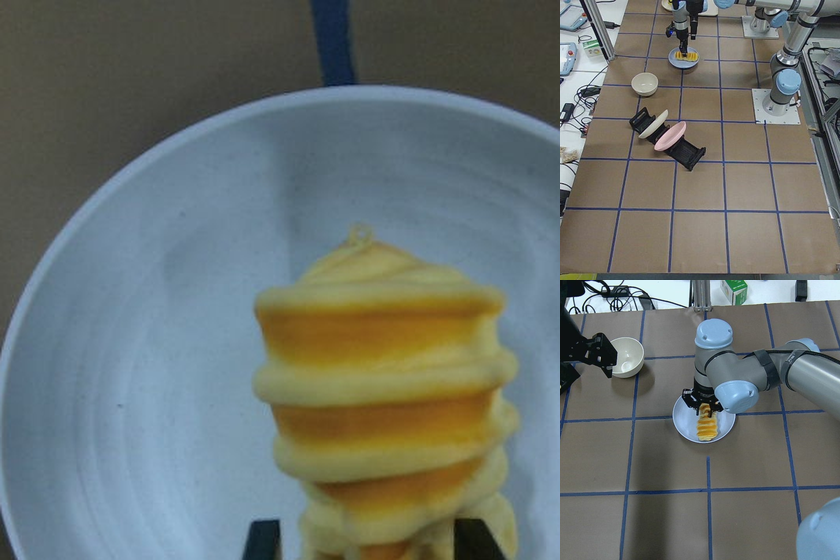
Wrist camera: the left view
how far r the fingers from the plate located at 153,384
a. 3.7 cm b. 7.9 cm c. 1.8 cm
b
